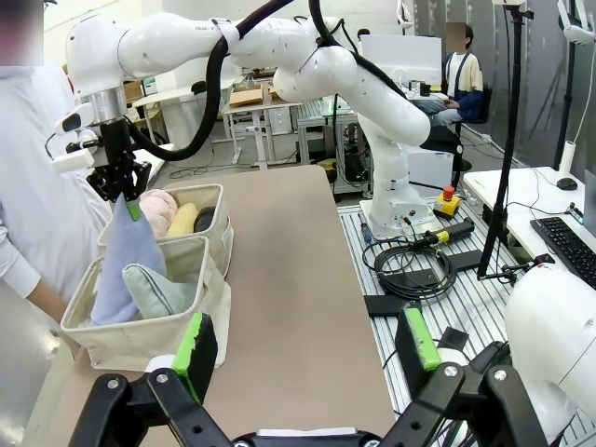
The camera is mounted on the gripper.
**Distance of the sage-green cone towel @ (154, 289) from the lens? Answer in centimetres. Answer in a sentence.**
The sage-green cone towel @ (154, 289) sits 48.6 centimetres from the camera.

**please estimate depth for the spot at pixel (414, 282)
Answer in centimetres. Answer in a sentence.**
The distance between the lens and the spot at pixel (414, 282) is 84.9 centimetres.

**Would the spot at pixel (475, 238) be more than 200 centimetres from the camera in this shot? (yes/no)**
no

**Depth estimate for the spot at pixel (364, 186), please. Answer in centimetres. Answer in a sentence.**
The distance between the lens and the spot at pixel (364, 186) is 281.5 centimetres.

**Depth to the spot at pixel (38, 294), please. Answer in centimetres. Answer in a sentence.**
The picture puts the spot at pixel (38, 294) at a depth of 61.3 centimetres.

